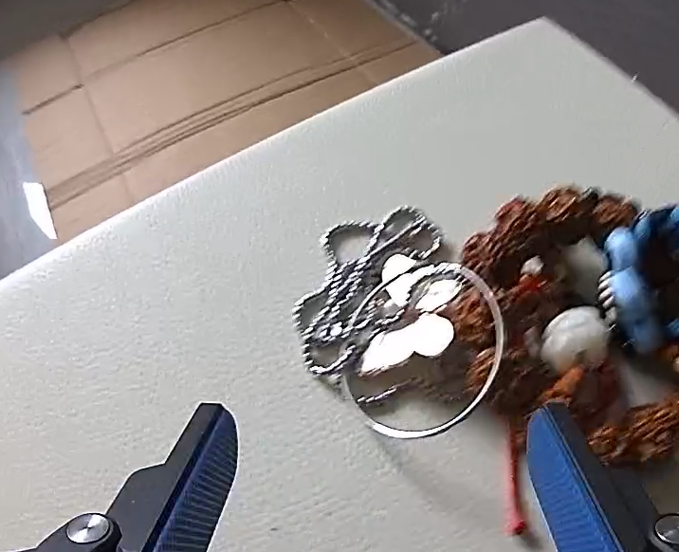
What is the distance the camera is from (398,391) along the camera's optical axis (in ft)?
0.551

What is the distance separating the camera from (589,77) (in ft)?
0.769

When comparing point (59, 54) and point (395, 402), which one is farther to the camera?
point (59, 54)

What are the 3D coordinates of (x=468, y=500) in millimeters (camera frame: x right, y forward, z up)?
(35, 149, -62)

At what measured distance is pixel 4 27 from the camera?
109.0 cm

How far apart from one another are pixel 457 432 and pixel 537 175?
0.337 feet

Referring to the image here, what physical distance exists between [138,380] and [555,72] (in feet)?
0.690

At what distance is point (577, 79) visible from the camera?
234 millimetres

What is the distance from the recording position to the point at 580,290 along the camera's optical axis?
17.8 cm

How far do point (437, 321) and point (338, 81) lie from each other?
2.632 ft

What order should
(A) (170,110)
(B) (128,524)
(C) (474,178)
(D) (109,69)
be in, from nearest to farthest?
(B) (128,524)
(C) (474,178)
(A) (170,110)
(D) (109,69)

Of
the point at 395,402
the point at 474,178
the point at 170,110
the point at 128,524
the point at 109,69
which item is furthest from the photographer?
the point at 109,69

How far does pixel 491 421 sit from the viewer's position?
0.161 m

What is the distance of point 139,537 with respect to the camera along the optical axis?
0.073 metres

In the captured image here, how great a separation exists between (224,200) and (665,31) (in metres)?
0.562

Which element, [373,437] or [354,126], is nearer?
[373,437]

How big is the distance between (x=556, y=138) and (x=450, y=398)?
116mm

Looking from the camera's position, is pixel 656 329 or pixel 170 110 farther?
pixel 170 110

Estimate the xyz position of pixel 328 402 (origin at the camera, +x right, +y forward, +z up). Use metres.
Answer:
(-0.003, 0.167, -0.037)

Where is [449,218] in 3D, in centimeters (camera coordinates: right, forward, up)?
(3.8, 19.9, 2.0)

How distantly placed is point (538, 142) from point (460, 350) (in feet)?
0.338

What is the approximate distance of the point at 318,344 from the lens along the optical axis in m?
0.176

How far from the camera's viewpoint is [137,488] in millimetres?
85
